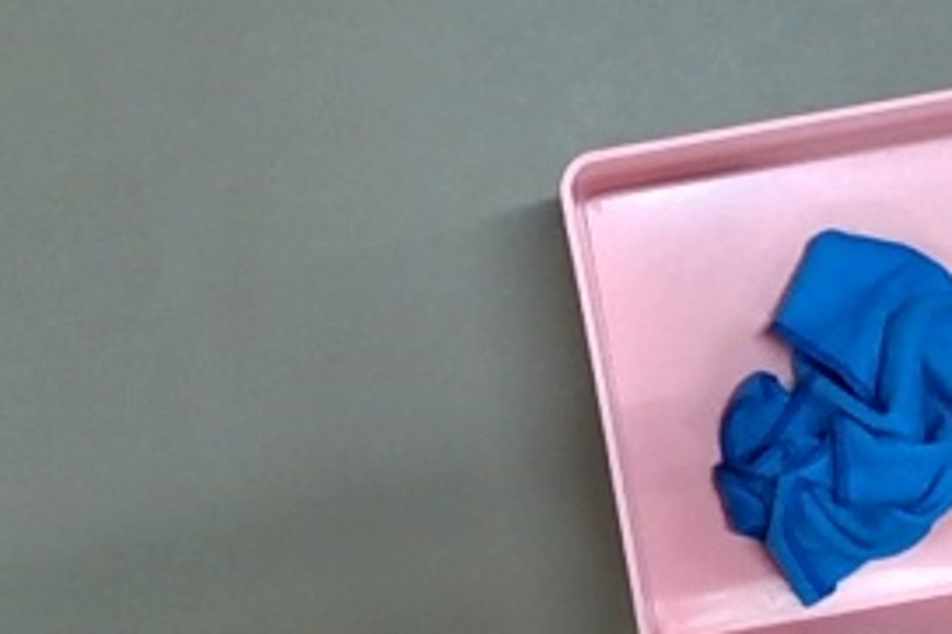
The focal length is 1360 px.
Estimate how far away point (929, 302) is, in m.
0.613
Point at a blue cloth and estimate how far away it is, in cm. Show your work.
Position in the image: (845, 464)
Opposite edges: (783, 572), (936, 265)
Size in pixels = √((936 - 783)² + (572 - 265)²) = 343 px
Real size ≈ 15.6 cm
Distance = focal length × real size / size in pixels = 1360 × 15.6 / 343 = 61.9 cm
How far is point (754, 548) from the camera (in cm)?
64.8
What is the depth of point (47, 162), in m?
0.619
